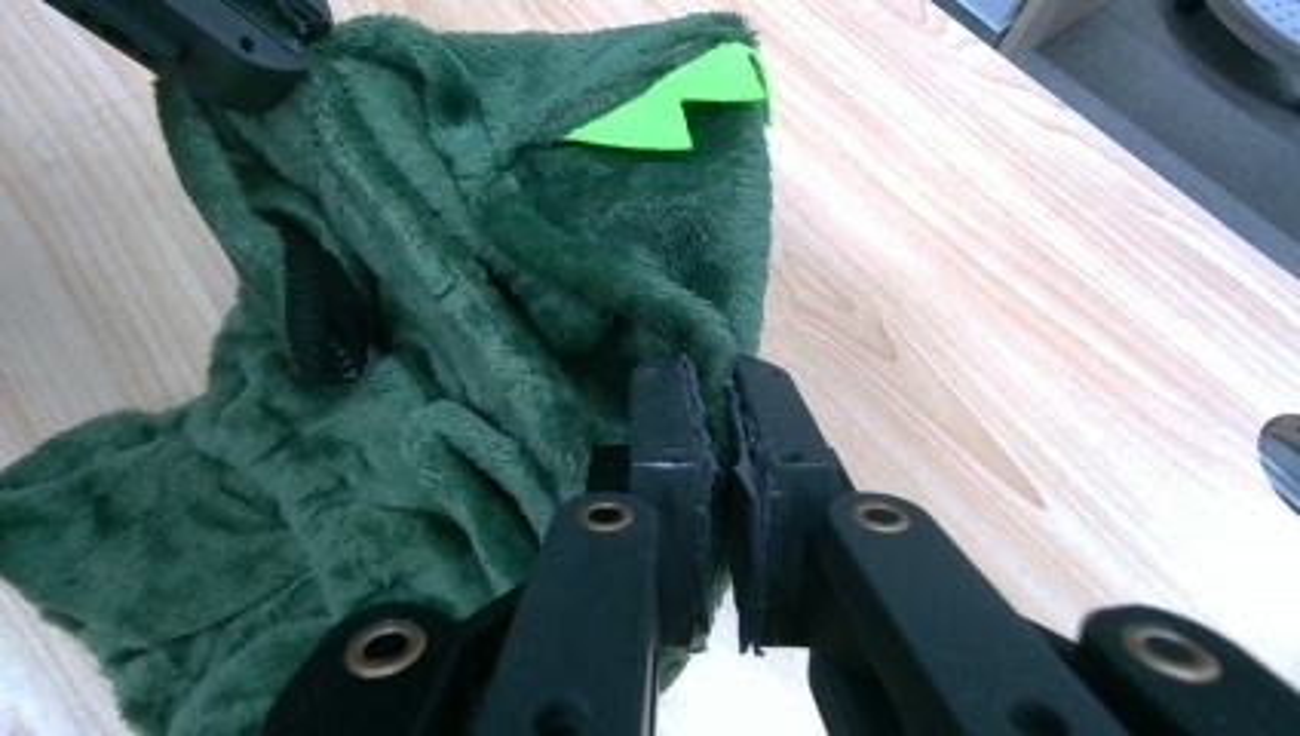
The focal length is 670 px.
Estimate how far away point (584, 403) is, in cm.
11.3
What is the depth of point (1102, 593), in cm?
22.1
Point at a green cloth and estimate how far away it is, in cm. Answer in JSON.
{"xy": [231, 516], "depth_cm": 17.6}
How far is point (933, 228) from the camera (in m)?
0.286
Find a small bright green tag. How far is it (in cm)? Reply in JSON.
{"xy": [718, 78], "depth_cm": 11.4}
